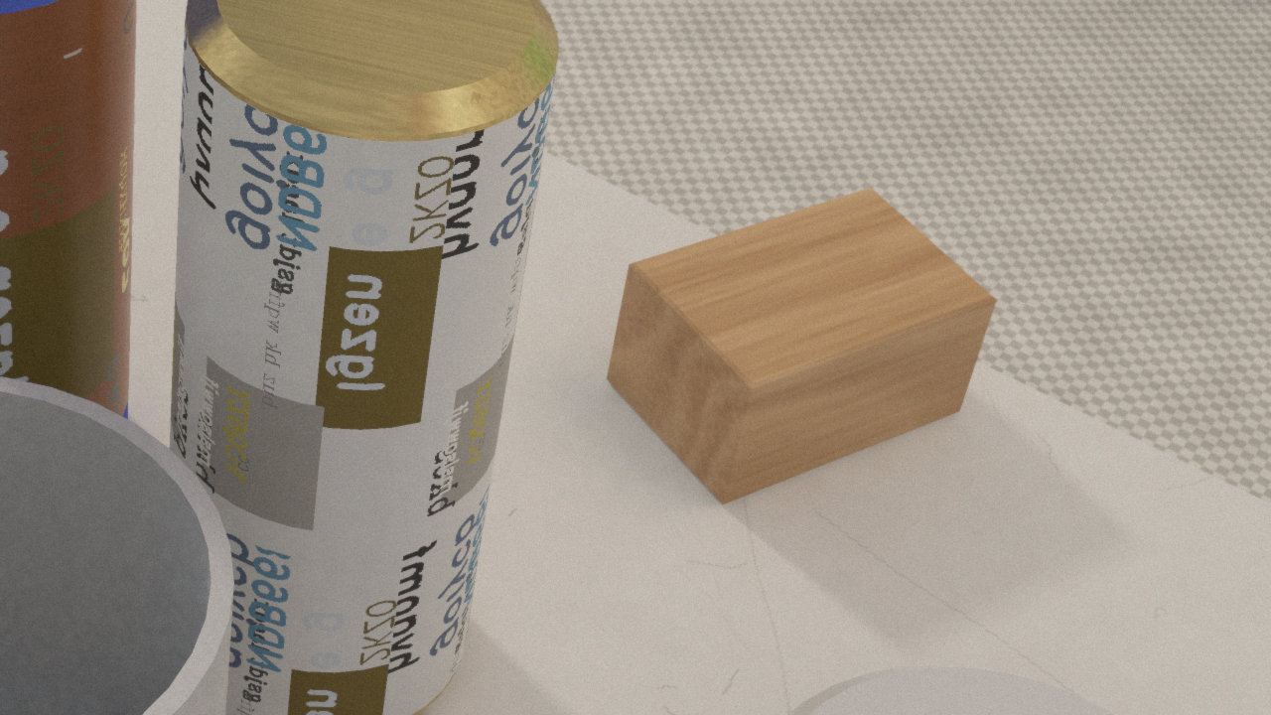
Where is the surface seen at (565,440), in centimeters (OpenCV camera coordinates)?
(-1.4, 1.7, 46.5)

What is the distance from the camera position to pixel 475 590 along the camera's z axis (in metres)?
0.430

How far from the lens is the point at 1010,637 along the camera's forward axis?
44.3cm

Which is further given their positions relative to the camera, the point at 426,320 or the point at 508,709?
the point at 508,709

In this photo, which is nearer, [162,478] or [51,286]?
[162,478]

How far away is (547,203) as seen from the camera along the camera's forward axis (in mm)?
524

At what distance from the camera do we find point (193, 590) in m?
0.329

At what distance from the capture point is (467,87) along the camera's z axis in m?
0.317

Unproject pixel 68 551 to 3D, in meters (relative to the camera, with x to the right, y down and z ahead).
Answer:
(-0.085, 0.029, 0.350)

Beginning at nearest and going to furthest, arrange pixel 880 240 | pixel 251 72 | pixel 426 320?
pixel 251 72 → pixel 426 320 → pixel 880 240

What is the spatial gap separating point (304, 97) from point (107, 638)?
0.320 ft

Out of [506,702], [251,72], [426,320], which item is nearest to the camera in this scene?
[251,72]

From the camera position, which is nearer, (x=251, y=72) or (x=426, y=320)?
(x=251, y=72)

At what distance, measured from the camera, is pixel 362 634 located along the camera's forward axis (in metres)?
0.377

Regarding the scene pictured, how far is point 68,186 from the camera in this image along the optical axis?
14.77 inches

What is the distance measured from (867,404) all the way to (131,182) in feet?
0.504

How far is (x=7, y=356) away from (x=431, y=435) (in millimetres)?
83

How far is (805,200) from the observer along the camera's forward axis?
5.666ft

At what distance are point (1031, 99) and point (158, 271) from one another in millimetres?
1469

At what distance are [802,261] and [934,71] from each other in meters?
1.452

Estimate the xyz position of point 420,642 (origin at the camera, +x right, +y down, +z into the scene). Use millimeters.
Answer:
(-36, 47, 387)

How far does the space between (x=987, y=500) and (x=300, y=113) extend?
206mm

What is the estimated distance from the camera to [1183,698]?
0.437 m
